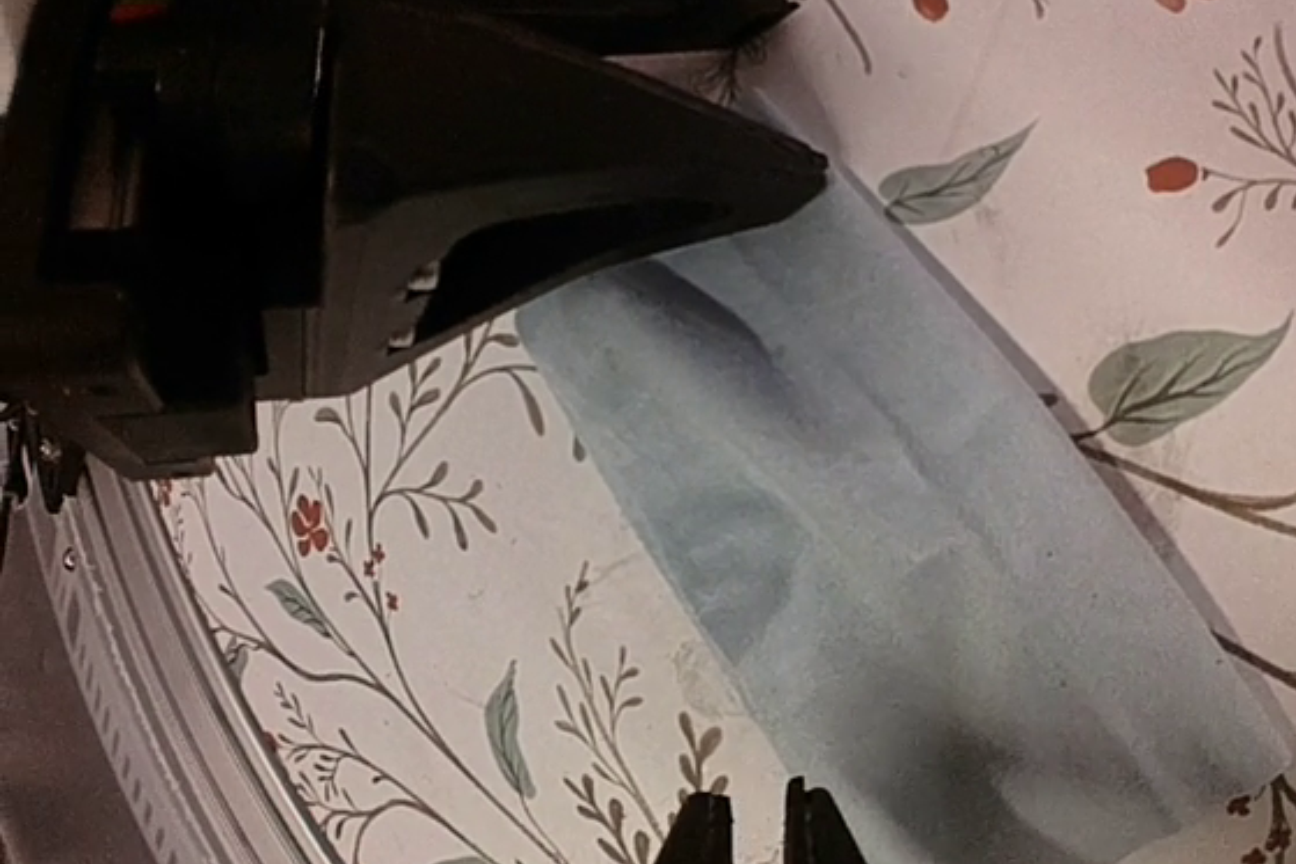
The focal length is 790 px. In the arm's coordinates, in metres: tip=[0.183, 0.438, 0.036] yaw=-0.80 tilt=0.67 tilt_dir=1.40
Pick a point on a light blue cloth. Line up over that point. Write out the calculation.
Light blue cloth: at (951, 631)
Going straight down, the gripper lands at: (827, 756)
Offset right in the picture ≈ 0.019 m
Offset up in the picture ≈ 0.022 m
Picture right, in the arm's axes = (cos(yaw), sin(yaw)) = (cos(-0.80), sin(-0.80)) = (0.697, -0.717)
Picture up, in the arm's axes = (-sin(yaw), cos(yaw)) = (0.717, 0.697)
Move = offset right * picture right + offset up * picture up = 0.019 * (0.697, -0.717) + 0.022 * (0.717, 0.697) = (0.029, 0.002) m
New position = tip + move = (0.183, 0.438) + (0.029, 0.002) = (0.212, 0.440) m
Length of the move = sqrt(0.029^2 + 0.002^2) = 0.029 m
Lined up before the move (within 0.02 m)? 0.029 >= 0.02, so no
